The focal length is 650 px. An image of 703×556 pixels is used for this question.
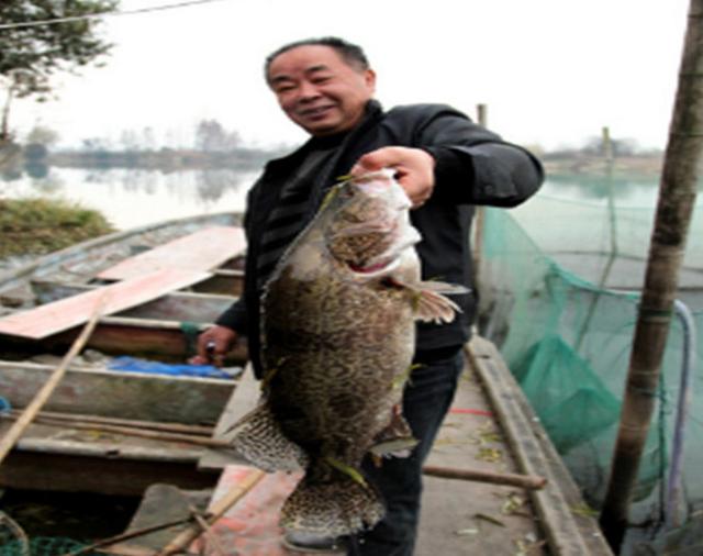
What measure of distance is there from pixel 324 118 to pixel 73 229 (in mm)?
12009

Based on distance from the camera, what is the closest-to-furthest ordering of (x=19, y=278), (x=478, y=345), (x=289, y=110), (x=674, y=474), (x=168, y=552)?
(x=289, y=110) < (x=168, y=552) < (x=674, y=474) < (x=478, y=345) < (x=19, y=278)

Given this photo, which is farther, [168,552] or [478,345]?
[478,345]

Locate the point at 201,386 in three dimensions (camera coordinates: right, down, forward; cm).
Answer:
(-105, 76, 455)

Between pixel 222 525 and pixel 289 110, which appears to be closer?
pixel 289 110

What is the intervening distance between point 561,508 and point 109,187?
137 ft

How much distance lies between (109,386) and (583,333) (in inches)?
138

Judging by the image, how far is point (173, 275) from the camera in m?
7.91

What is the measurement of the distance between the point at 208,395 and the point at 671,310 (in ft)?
9.84

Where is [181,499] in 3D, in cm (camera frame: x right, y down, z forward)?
(-86, 112, 327)

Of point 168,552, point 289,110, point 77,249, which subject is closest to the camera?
point 289,110

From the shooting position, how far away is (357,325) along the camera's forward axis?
1.61 meters

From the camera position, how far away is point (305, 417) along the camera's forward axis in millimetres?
1752

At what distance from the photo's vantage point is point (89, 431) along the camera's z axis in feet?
14.3

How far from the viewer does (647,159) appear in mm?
7992

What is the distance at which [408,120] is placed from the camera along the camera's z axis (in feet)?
6.86

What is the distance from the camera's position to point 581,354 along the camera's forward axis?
503cm

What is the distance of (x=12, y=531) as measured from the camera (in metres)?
3.19

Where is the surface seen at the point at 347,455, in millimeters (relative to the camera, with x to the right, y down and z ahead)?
(-11, 494, 1808)

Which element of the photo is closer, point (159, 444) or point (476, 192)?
point (476, 192)

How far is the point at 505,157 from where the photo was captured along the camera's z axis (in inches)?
71.7

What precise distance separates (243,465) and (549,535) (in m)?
1.63

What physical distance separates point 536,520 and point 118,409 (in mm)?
2944
